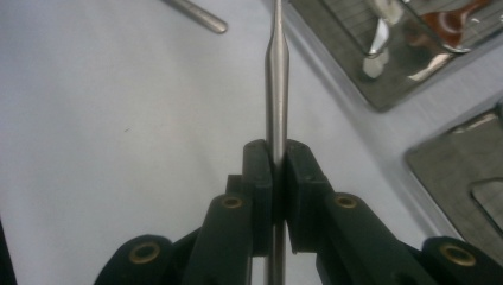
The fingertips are 72 mm off the work surface.
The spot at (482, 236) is 19 mm above the work surface.
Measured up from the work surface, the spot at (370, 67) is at 27 mm.
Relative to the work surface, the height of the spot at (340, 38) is 23 mm.
